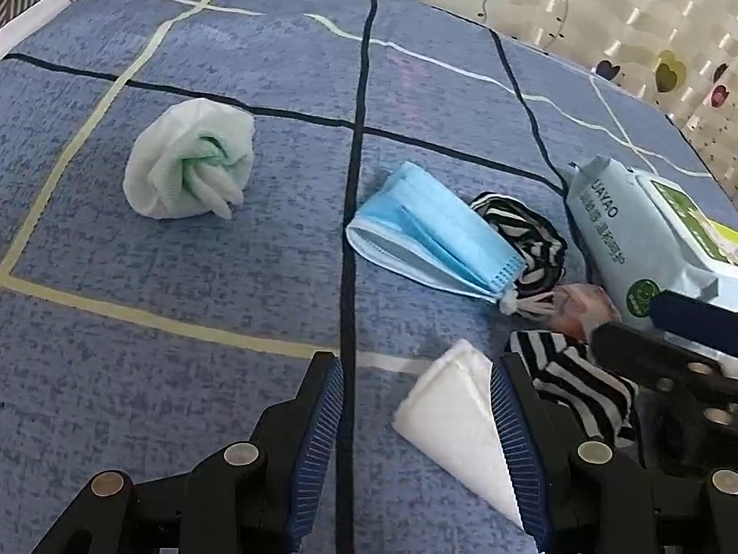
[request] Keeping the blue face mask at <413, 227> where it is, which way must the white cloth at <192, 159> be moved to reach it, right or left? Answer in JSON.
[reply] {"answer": "right"}
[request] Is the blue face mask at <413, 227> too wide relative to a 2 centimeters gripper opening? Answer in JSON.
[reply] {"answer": true}
